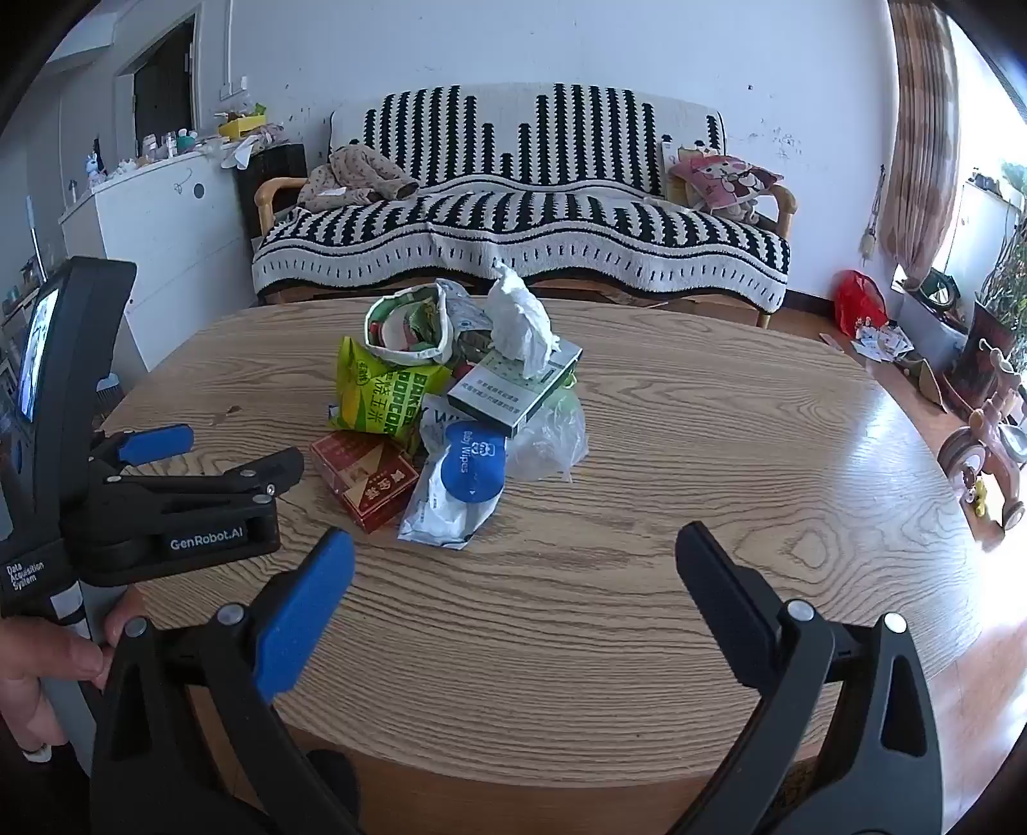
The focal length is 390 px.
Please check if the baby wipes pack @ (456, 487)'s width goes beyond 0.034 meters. Yes
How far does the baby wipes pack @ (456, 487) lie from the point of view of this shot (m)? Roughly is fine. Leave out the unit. 0.23
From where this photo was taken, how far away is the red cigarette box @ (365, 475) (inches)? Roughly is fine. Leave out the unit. 10
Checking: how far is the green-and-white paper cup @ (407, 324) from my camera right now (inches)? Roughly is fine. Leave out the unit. 11
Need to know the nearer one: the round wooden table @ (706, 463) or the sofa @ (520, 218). round wooden table
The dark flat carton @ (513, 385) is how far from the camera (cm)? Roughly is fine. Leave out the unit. 27
